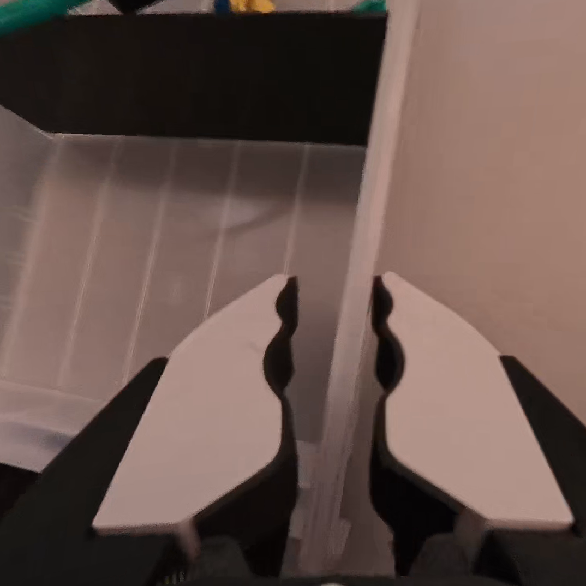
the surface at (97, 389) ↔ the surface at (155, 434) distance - 0.16 m
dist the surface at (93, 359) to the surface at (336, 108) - 0.16 m
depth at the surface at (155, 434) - 0.08 m
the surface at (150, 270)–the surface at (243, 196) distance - 0.06 m
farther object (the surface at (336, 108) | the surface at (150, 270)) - The surface at (150, 270)
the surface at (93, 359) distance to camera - 0.22 m
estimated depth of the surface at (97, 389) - 0.22 m
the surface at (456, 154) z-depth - 0.19 m
